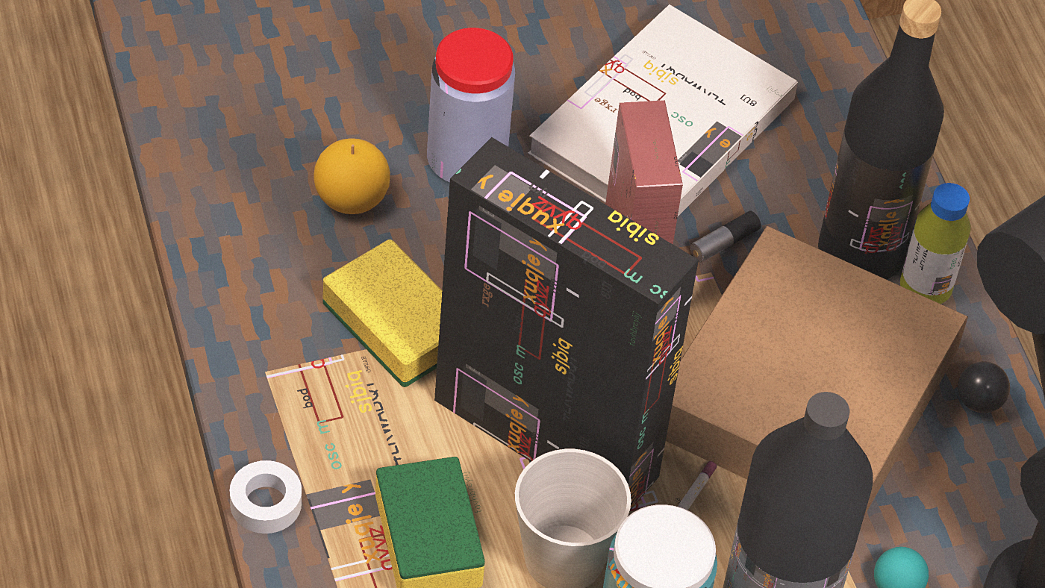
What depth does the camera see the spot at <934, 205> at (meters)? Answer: 2.38 m
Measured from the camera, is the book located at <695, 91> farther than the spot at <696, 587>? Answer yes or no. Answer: yes
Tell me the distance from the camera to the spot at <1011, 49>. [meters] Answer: 3.54 m
